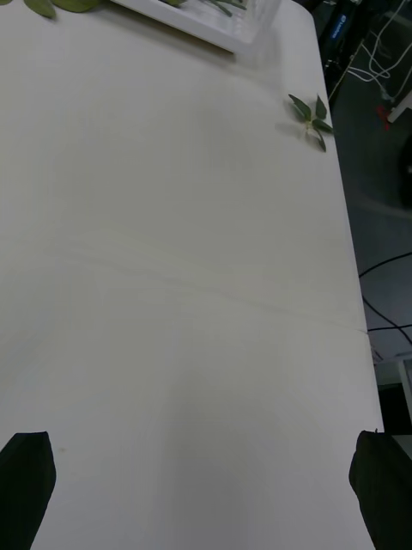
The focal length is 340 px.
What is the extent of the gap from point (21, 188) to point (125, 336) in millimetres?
181

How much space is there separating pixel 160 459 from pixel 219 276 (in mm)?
179

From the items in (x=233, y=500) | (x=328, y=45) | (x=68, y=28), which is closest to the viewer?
(x=233, y=500)

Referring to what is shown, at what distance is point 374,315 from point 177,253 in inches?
53.72

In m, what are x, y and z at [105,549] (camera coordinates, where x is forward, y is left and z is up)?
(0.220, 0.065, -0.181)

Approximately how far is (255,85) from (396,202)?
1.71 metres

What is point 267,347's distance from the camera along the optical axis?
0.34 metres

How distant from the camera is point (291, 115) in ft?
1.86

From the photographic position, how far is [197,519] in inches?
9.65

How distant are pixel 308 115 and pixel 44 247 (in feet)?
1.61

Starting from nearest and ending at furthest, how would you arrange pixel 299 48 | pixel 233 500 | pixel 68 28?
pixel 233 500, pixel 68 28, pixel 299 48

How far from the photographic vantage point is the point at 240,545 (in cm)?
24.6

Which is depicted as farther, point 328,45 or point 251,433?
point 328,45

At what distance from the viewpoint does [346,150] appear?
2028 millimetres

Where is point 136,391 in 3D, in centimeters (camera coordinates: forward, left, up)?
(27.4, 5.5, -9.5)

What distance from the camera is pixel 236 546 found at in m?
0.24

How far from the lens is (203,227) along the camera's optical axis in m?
0.38

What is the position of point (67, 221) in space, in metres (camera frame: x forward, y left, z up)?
(0.328, 0.134, 0.053)

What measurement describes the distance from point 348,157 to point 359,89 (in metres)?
0.91

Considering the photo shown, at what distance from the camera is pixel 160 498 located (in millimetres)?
244

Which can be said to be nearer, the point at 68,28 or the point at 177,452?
the point at 177,452

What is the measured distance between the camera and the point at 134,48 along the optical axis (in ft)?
1.67

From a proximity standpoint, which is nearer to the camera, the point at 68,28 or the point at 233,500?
the point at 233,500
